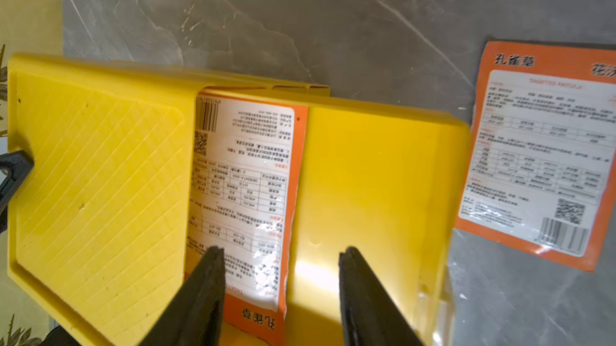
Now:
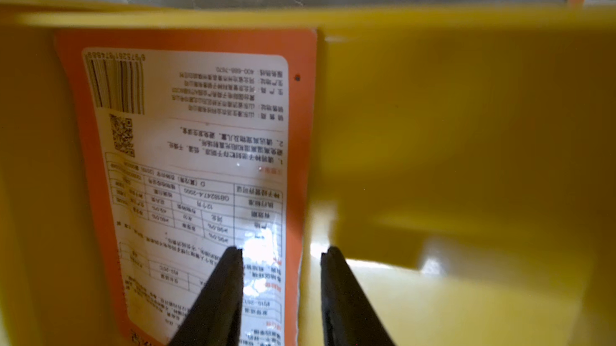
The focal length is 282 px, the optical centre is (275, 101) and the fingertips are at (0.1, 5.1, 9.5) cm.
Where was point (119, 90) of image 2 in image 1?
[202, 118]
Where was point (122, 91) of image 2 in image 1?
[204, 118]
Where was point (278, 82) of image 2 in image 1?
[289, 120]
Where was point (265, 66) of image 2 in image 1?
[283, 112]
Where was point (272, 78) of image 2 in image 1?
[286, 118]
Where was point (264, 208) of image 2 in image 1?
[276, 187]
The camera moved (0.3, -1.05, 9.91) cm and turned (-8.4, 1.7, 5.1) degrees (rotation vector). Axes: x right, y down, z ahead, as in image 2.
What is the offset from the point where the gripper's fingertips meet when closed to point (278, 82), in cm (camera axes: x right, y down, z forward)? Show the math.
In image 1: (289, 120)
Lens distortion: small
With the camera's turn undone = (289, 120) rotated by (8.4, -1.7, -5.1) degrees = (280, 78)
Disparity in y = 78 - 82 = -4 px, too small to triangulate
Depth ≈ 8.1 cm
Right of the camera = (x - centre x) × depth / focal length = (278 - 275) × 8.1 / 282 = 0.1 cm
Down from the camera = (y - centre y) × depth / focal length = (82 - 101) × 8.1 / 282 = -0.5 cm
From the fingertips = (right, down, depth) - fingertips = (0.1, -0.5, 8.1) - (0.1, 5.1, 9.5) = (0.0, -5.6, -1.4) cm
Between the fingers? no
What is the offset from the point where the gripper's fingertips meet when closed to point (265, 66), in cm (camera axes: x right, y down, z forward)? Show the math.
In image 1: (283, 112)
Lens distortion: small, but non-square pixels can throw off triangulation
Depth ≈ 8.1 cm
Right of the camera = (x - centre x) × depth / focal length = (265 - 275) × 8.1 / 282 = -0.3 cm
Down from the camera = (y - centre y) × depth / focal length = (66 - 101) × 8.1 / 282 = -1.0 cm
From the fingertips = (right, down, depth) - fingertips = (-0.3, -1.0, 8.1) - (0.1, 5.1, 9.5) = (-0.4, -6.1, -1.4) cm
Between the fingers? no
